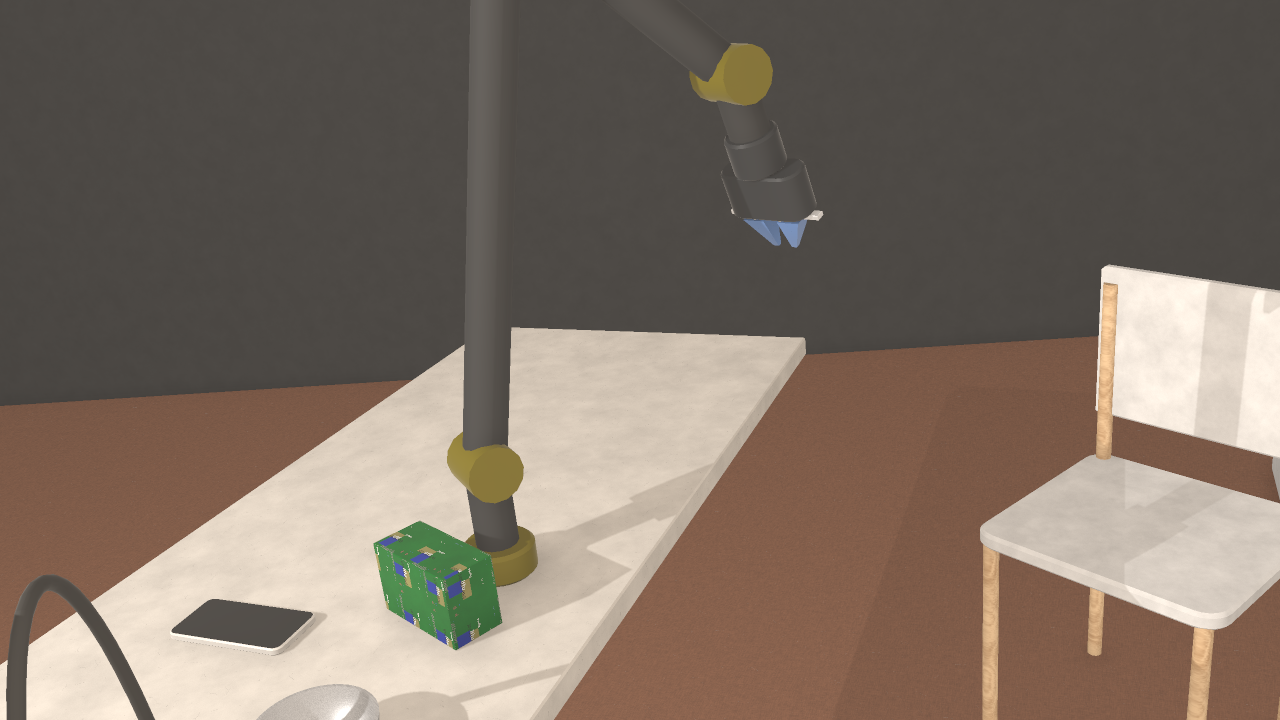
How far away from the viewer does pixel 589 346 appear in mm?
1875

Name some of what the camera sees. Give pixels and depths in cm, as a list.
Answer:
- box (438, 583): 106.8 cm

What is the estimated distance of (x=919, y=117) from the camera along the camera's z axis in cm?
386.1

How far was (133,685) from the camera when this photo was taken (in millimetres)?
866

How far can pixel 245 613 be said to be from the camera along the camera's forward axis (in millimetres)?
1177

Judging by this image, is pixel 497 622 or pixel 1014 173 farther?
pixel 1014 173

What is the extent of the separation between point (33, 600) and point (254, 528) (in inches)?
26.03

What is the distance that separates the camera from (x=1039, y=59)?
3.76 m

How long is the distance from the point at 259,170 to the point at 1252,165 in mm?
3495

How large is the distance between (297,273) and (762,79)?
342.8 cm

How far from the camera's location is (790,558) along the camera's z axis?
2.87 meters

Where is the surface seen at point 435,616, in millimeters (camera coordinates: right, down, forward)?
(-199, 250, 1096)

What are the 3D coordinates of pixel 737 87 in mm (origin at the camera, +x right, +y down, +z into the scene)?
(99, -277, 1142)

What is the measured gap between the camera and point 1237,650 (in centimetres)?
234.7

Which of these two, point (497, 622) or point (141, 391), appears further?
point (141, 391)

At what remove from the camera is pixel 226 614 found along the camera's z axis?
117.9cm

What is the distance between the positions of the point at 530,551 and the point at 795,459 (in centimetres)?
227.4

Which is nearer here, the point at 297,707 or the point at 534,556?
the point at 297,707
